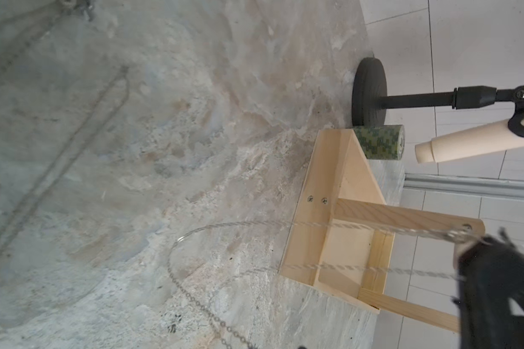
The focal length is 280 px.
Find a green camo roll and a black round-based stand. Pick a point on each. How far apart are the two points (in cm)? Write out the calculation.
Green camo roll: pixel (383, 144), depth ≈ 33.4 cm
Black round-based stand: pixel (369, 93), depth ≈ 36.8 cm
Difference across the image ≈ 6.8 cm
Depth difference = 36.8 − 33.4 = 3.4 cm
Straight-line distance = √(difference across the image² + depth difference²) = √(6.8² + 3.4²) = 7.6 cm
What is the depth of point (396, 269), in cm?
69.2
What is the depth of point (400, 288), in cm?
69.8
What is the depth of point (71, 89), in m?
0.115
